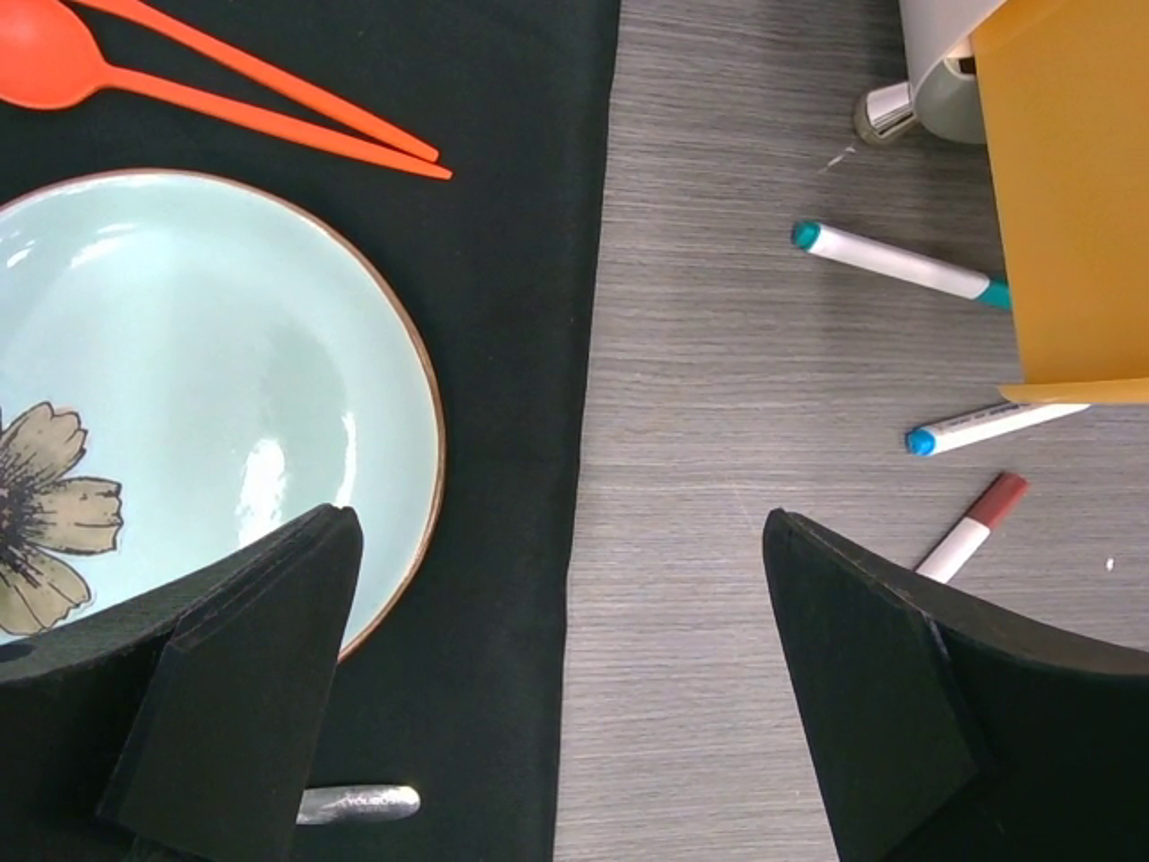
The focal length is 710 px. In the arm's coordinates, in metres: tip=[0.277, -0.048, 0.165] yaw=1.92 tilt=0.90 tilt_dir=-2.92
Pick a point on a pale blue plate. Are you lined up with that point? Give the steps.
Pale blue plate: pixel (218, 376)
Going straight down, the gripper lands at: (512, 484)
Gap right in the picture ≈ -0.112 m
Gap up in the picture ≈ 0.042 m
Picture right, in the arm's axes = (cos(yaw), sin(yaw)) = (cos(1.92), sin(1.92)) = (-0.342, 0.940)
Picture up, in the arm's axes = (-sin(yaw), cos(yaw)) = (-0.940, -0.342)
Move = gap right × picture right + gap up × picture up = -0.112 × (-0.342, 0.940) + 0.042 × (-0.940, -0.342) = (-0.001, -0.120) m
Target = tip + move = (0.277, -0.048) + (-0.001, -0.120) = (0.276, -0.168) m
Distance to move = √((-0.001)² + (-0.120)²) = 0.120 m
Lined up (within 0.02 m)? 0.120 ≥ 0.02, so no
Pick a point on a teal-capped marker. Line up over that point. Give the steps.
Teal-capped marker: pixel (815, 237)
Going straight down, the gripper lands at: (512, 484)
Gap right in the picture ≈ 0.133 m
Gap up in the picture ≈ 0.106 m
Picture right, in the arm's axes = (cos(yaw), sin(yaw)) = (cos(1.92), sin(1.92)) = (-0.342, 0.940)
Picture up, in the arm's axes = (-sin(yaw), cos(yaw)) = (-0.940, -0.342)
Move = gap right × picture right + gap up × picture up = 0.133 × (-0.342, 0.940) + 0.106 × (-0.940, -0.342) = (-0.145, 0.089) m
Target = tip + move = (0.277, -0.048) + (-0.145, 0.089) = (0.132, 0.041) m
Distance to move = √((-0.145)² + 0.089²) = 0.170 m
Already lined up (within 0.02 m)? 0.170 ≥ 0.02, so no
